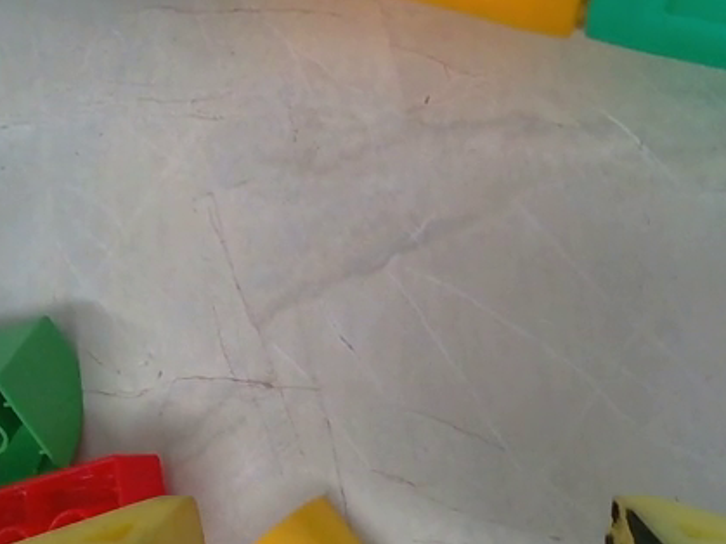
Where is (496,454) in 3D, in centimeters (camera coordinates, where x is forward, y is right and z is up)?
(16.2, 3.2, -4.4)

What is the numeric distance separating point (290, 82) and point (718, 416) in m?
0.14

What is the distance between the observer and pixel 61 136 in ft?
0.70

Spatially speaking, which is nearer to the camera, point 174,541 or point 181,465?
point 174,541

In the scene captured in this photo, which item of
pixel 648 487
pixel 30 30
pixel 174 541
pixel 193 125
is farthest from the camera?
pixel 30 30

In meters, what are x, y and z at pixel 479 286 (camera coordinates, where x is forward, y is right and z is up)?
(0.173, 0.030, -0.004)

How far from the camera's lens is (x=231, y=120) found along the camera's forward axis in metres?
0.20

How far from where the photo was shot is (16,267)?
0.677 feet

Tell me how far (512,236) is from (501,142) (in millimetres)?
26

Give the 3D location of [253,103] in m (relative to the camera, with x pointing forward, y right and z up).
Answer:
(0.202, -0.032, 0.050)

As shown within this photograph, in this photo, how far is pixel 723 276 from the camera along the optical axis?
0.16 meters

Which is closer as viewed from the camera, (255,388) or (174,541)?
(174,541)

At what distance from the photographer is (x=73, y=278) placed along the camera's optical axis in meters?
0.20

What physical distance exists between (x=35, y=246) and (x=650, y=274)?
0.570 feet

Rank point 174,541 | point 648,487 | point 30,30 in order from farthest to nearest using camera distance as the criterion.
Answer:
point 30,30, point 648,487, point 174,541

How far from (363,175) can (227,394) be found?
0.227 feet

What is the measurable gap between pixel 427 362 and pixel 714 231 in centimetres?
7.8

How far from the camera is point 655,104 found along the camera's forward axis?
174mm

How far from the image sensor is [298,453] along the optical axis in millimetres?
173

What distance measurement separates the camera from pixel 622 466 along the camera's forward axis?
15.5 cm

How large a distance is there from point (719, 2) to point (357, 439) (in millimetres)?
127

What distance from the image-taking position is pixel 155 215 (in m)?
0.20

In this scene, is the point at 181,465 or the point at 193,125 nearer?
the point at 181,465
